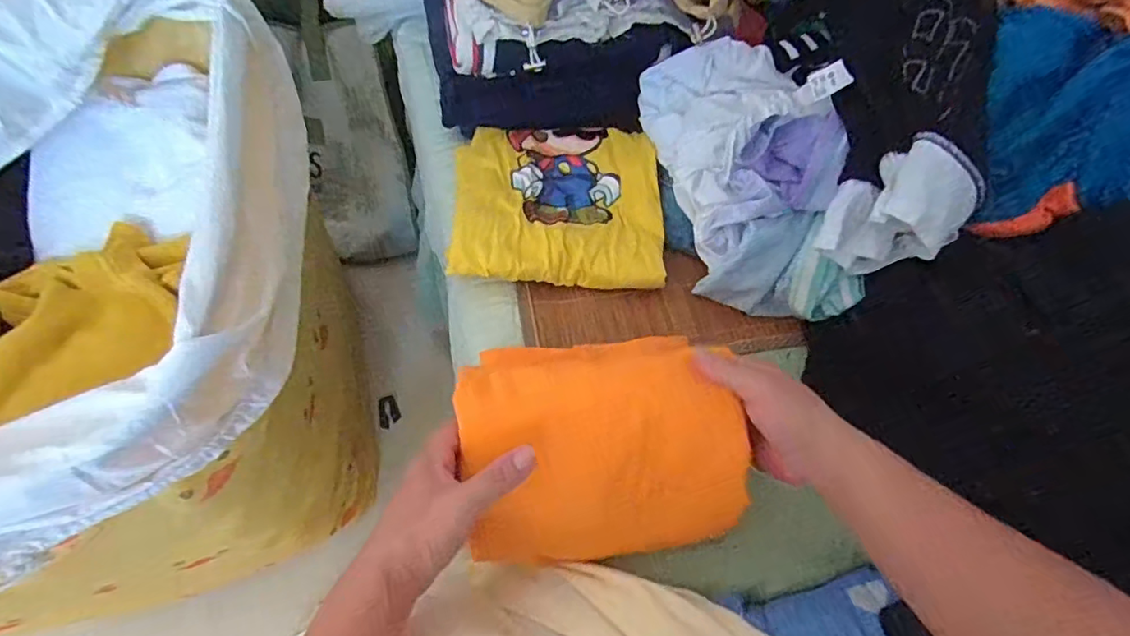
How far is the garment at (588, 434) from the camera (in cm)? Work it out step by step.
Edges: (459, 450), (752, 450)
Actual size ≈ 21.4 cm
Apparent size = 752 − 459 = 293 px
Focal length ≈ 570 px
Depth = focal length × actual size / apparent size = 570 × 21.4 / 293 = 41.6 cm
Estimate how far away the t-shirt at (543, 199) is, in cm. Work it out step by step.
Edges: (453, 209), (662, 209)
Actual size ≈ 21.1 cm
Apparent size = 662 − 453 = 209 px
Depth = focal length × actual size / apparent size = 570 × 21.1 / 209 = 57.5 cm
